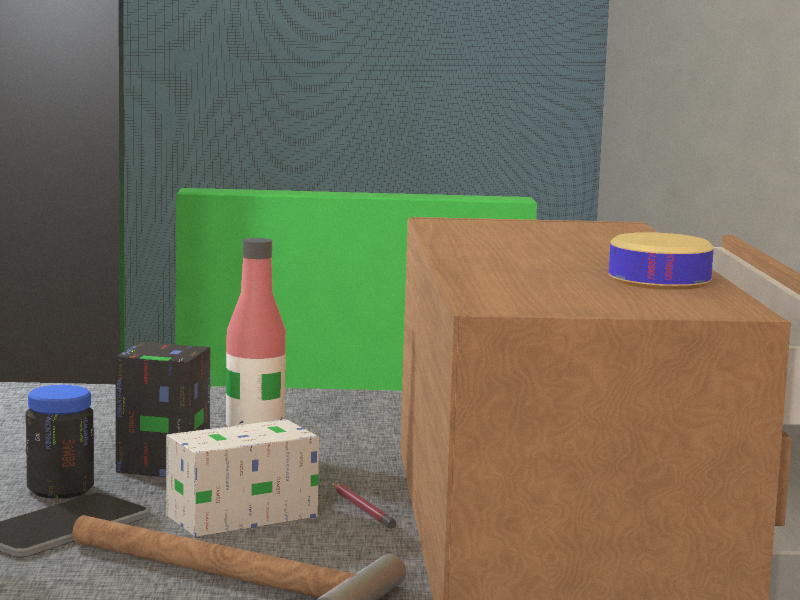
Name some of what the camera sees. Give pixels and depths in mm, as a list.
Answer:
- phone (61, 523): 1406 mm
- box (158, 402): 1559 mm

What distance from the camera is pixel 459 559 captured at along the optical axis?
1.186 metres

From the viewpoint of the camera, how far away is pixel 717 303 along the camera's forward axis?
48.50 inches

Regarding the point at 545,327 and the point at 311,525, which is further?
the point at 311,525

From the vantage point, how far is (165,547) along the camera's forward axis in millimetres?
1325

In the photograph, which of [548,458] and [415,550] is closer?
[548,458]

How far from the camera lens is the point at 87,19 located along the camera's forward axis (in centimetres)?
261.0

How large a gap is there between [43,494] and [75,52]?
4.229ft

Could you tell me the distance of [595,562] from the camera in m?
1.194

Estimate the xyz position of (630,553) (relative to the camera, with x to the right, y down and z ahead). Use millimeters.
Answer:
(174, 192, 1194)

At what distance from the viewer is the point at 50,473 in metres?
1.487

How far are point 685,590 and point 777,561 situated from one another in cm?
7.7

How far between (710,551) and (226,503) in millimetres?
447

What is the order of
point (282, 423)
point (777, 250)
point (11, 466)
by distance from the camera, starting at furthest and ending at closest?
1. point (777, 250)
2. point (11, 466)
3. point (282, 423)

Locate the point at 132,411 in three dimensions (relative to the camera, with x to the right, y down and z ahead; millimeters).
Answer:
(-265, 111, 1566)

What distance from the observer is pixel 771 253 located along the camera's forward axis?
464.3 cm

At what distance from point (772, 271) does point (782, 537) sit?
247mm

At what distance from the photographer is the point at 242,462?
1416 millimetres
